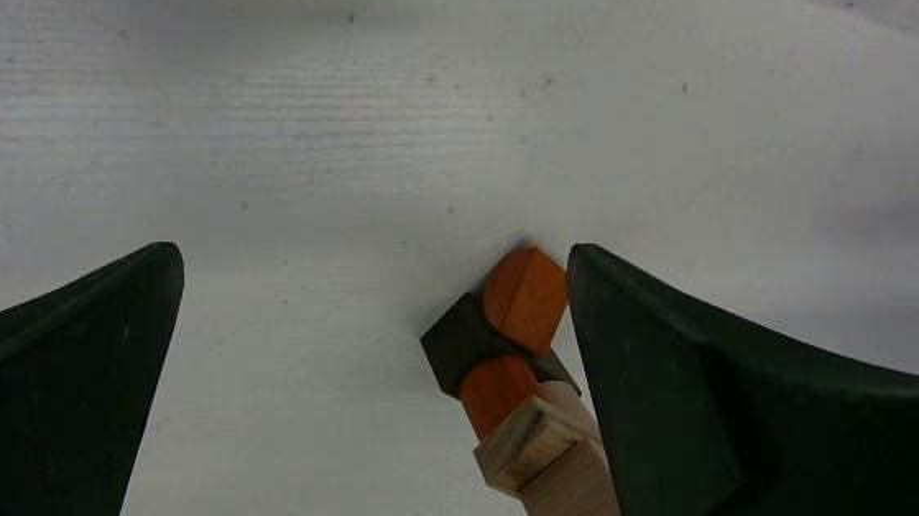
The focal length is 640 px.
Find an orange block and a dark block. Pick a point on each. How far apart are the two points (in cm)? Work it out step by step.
Orange block: at (526, 290), depth: about 24.9 cm
Dark block: at (461, 339), depth: about 25.0 cm
Offset across the image: about 3.2 cm
Depth offset = 25.0 - 24.9 = 0.1 cm
Total distance = sqrt(offset across the image^2 + depth offset^2) = sqrt(3.2^2 + 0.1^2) = 3.2 cm
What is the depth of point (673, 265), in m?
0.294
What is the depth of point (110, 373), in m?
0.116
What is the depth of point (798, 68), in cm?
26.0
